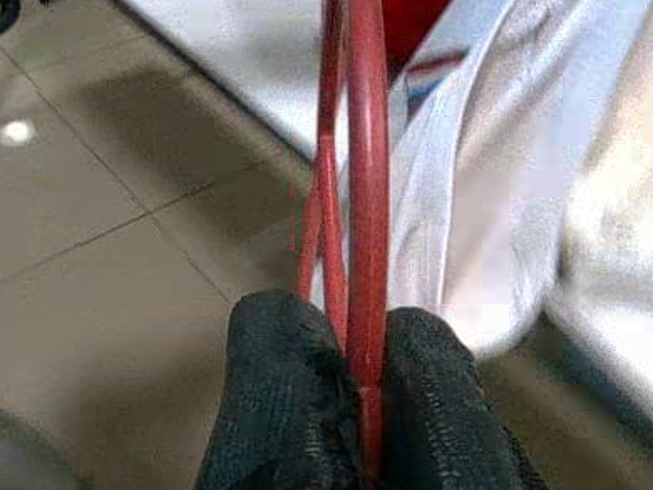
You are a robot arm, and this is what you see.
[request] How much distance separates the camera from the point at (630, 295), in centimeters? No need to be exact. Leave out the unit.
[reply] 30
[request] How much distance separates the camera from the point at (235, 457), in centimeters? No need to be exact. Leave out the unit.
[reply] 6
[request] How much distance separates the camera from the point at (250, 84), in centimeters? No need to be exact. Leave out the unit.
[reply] 45
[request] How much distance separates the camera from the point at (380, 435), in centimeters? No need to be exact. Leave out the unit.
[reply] 8
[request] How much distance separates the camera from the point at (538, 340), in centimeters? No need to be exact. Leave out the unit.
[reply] 32
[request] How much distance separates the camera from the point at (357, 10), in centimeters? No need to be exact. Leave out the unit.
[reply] 8
